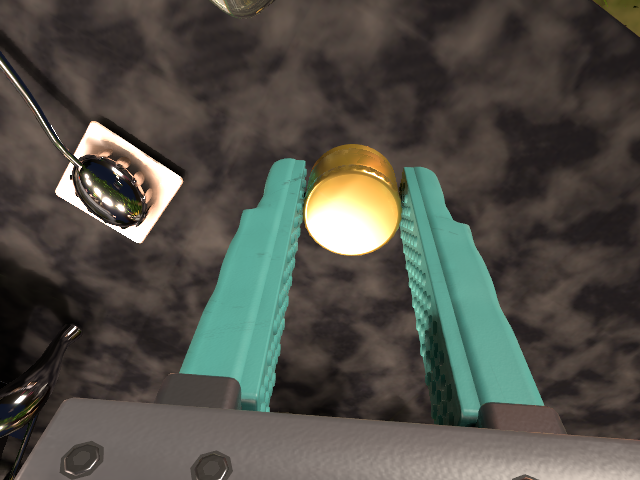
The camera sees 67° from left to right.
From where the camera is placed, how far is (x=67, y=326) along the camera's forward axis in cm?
56.9

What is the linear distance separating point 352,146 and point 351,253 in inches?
1.41

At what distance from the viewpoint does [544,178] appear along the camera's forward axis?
451 millimetres

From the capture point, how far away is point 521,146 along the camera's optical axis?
0.436 meters

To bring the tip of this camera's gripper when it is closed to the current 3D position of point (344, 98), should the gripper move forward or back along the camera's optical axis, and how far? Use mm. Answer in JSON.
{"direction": "forward", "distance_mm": 254}

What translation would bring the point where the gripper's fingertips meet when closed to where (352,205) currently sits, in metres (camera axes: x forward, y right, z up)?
(-0.017, -0.001, -0.008)

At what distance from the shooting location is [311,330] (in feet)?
1.861

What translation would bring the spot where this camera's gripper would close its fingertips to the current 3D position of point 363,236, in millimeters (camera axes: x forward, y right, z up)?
(-12, 3, -18)

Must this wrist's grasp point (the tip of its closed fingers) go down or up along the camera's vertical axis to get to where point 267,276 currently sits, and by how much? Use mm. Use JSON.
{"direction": "down", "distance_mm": 27}

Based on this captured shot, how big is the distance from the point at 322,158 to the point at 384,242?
36 mm

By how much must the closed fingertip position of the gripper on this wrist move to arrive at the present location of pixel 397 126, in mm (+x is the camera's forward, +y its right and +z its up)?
(265, 58, 83)

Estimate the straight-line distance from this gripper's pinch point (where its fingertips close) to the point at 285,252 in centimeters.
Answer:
6.0

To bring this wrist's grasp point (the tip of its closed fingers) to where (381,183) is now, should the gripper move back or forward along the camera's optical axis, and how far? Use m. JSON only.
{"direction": "back", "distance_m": 0.022}

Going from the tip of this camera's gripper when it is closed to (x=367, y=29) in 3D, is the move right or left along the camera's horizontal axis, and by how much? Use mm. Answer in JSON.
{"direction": "right", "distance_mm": 27}

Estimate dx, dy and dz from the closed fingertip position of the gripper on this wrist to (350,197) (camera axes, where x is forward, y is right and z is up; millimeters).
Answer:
(-19, -2, -6)

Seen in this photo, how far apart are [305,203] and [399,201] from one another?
29 millimetres

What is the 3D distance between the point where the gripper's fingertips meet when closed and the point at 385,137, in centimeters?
28.5

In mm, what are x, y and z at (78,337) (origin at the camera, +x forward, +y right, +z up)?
(574, -289, -116)

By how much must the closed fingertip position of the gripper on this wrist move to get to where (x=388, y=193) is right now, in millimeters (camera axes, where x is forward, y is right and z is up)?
(-20, 10, -5)

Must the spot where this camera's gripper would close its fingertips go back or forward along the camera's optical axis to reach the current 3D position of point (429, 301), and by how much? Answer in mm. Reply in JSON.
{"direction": "back", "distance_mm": 61}
